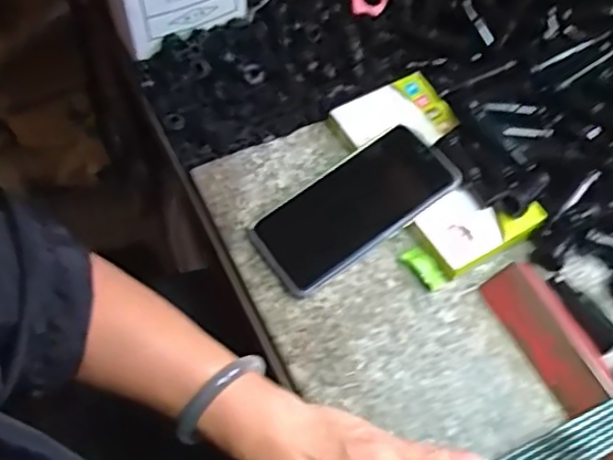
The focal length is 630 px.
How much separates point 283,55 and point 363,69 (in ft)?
0.255

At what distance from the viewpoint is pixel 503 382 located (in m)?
0.451

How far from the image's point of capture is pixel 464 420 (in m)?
0.437

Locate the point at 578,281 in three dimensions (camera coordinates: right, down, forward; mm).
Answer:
(215, 41, 498)

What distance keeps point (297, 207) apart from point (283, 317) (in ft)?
0.296

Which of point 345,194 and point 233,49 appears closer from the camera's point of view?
point 345,194

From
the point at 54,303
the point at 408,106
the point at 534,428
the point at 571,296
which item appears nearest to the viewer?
the point at 54,303

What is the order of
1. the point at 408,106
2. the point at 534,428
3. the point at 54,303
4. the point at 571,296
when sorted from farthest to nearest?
the point at 408,106, the point at 571,296, the point at 534,428, the point at 54,303

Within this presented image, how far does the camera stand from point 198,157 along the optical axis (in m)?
0.567

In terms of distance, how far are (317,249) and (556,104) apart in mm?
239

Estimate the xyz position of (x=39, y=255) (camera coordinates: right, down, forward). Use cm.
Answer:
(-16.4, 1.6, 38.9)

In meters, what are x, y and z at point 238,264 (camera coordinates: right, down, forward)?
(-0.053, 0.027, 0.491)

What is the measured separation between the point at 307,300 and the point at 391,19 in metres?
0.309

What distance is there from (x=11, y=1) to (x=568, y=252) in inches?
37.67

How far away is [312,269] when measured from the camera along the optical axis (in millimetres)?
476

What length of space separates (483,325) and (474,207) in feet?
0.306

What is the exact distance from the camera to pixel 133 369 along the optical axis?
400 mm

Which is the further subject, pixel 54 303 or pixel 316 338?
pixel 316 338

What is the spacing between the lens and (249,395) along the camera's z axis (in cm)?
40.1

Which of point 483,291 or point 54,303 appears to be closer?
point 54,303

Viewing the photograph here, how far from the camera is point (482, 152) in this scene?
0.508 metres

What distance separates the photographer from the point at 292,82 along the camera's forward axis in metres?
0.599

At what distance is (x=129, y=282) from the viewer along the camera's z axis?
0.425m
